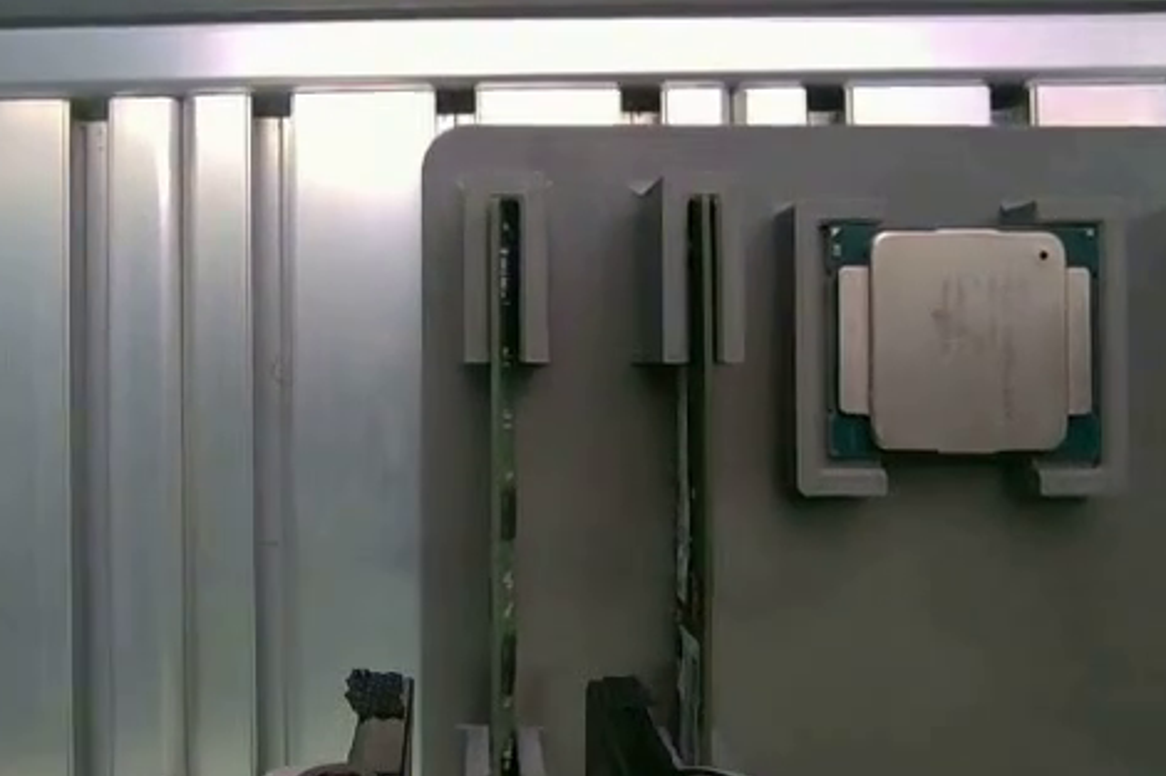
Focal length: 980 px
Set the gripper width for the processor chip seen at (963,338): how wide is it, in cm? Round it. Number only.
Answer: 4
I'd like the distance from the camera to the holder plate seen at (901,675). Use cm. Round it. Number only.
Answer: 20
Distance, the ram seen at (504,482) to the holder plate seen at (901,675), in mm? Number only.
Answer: 92
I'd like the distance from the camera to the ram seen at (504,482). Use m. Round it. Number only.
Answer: 0.19
